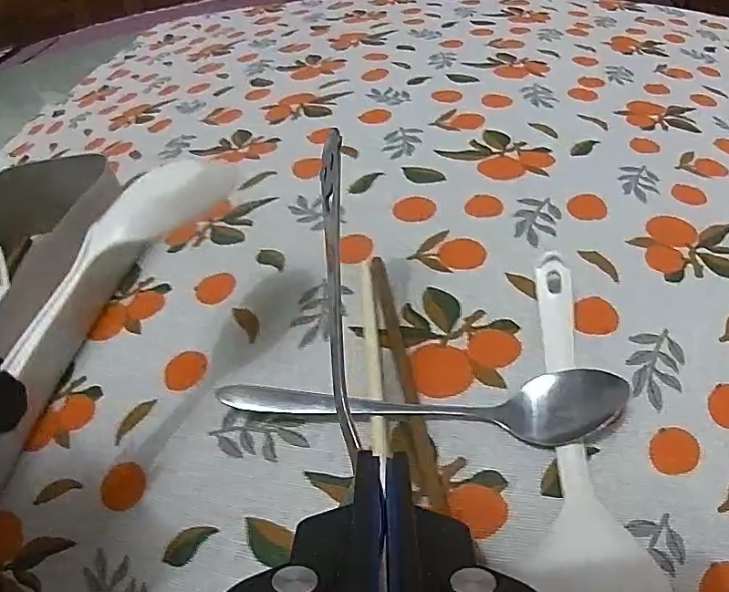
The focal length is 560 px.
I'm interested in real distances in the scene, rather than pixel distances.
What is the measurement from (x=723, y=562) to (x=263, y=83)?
44.6cm

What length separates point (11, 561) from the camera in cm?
17.1

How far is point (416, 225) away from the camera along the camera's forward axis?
273 mm

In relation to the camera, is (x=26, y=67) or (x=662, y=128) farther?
(x=26, y=67)

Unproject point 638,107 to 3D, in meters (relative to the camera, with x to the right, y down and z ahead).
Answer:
(0.184, -0.131, 0.335)

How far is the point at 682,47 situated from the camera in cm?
41.3

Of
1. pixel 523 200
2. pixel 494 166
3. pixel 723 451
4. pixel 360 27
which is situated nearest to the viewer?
pixel 723 451

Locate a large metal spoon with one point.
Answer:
(335, 283)

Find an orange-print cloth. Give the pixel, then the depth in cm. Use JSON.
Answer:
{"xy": [659, 155], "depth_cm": 29.2}

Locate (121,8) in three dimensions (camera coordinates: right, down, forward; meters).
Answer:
(-0.704, -0.842, 1.372)

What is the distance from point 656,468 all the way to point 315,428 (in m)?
0.121

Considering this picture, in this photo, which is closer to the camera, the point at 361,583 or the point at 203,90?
the point at 361,583

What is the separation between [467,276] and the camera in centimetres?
24.2

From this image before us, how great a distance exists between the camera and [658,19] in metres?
0.471

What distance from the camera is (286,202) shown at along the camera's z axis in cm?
30.4

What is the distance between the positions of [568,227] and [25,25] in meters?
1.980

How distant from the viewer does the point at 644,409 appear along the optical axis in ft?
0.595

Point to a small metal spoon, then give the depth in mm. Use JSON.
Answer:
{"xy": [567, 406], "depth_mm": 180}

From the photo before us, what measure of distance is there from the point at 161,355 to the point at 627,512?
0.197 metres

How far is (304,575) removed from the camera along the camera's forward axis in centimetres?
7.7

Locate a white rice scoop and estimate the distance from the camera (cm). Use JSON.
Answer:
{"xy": [577, 502], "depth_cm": 15.0}
